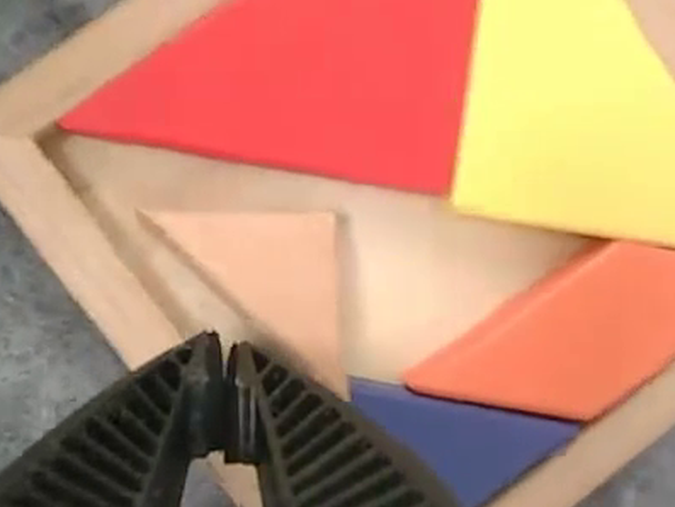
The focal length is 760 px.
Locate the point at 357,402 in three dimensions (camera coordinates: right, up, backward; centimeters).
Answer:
(0.4, -2.8, -14.3)

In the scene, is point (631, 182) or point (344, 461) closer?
point (344, 461)

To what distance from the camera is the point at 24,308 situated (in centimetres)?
13.4

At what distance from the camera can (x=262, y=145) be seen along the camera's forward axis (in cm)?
13.1

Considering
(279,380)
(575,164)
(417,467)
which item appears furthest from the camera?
(575,164)

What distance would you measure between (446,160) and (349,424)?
55 mm

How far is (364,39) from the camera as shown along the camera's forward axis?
0.441 ft

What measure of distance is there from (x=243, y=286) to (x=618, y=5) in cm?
8.6

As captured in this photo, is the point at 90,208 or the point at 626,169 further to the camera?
the point at 626,169

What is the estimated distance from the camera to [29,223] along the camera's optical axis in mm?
125

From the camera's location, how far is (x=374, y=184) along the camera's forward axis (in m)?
0.138

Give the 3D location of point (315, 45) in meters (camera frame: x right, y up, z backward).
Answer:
(-0.004, 0.036, -0.132)

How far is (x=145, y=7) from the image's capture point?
126mm

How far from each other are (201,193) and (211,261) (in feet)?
0.040

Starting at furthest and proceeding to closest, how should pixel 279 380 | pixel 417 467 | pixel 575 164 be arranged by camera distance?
1. pixel 575 164
2. pixel 279 380
3. pixel 417 467

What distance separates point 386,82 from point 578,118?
0.037 meters

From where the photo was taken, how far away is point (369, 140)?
13.6cm

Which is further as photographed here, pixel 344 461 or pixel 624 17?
pixel 624 17

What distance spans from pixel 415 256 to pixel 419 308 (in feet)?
0.033

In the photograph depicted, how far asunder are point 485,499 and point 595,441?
0.079 ft

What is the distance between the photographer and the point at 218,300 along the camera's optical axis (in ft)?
0.451

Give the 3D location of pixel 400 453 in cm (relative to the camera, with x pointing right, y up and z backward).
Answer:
(0.8, -2.6, -10.1)

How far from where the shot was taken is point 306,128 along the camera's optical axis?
133mm
